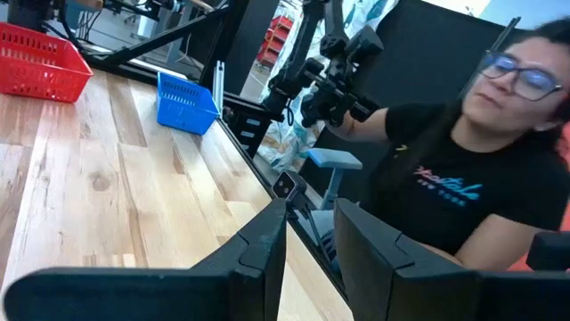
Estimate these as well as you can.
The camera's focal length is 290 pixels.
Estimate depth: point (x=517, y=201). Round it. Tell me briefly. 48 centimetres, roughly.
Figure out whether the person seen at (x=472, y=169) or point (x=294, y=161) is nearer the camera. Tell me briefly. It looks like the person seen at (x=472, y=169) is nearer.
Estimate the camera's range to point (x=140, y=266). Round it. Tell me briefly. Point (x=140, y=266) sits about 27 centimetres away.
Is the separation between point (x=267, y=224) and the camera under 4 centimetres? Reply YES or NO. NO.
